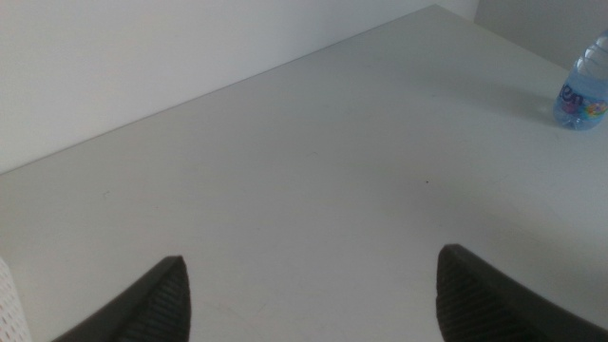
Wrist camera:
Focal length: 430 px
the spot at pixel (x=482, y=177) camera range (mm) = 579
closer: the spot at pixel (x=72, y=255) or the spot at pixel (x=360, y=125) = spot at pixel (x=72, y=255)
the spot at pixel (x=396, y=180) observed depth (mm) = 581
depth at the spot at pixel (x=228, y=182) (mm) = 581
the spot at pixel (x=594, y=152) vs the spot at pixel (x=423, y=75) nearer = spot at pixel (x=594, y=152)
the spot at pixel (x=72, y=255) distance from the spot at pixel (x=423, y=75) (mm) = 604
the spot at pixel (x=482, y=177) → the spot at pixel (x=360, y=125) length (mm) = 191
